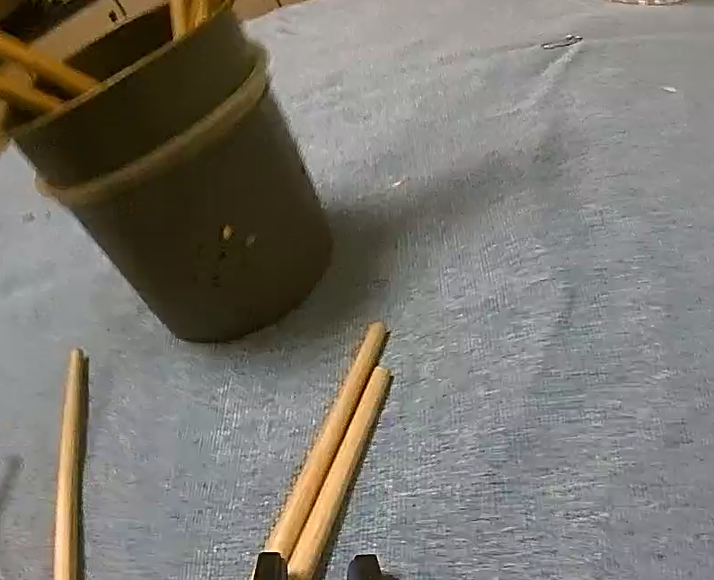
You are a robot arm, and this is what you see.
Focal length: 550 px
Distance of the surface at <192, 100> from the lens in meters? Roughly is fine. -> around 0.13 m
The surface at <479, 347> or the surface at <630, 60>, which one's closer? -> the surface at <479, 347>
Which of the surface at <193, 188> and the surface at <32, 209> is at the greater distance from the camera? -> the surface at <32, 209>
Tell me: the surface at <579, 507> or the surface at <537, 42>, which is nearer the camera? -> the surface at <579, 507>
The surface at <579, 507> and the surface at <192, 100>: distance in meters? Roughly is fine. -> around 0.14 m
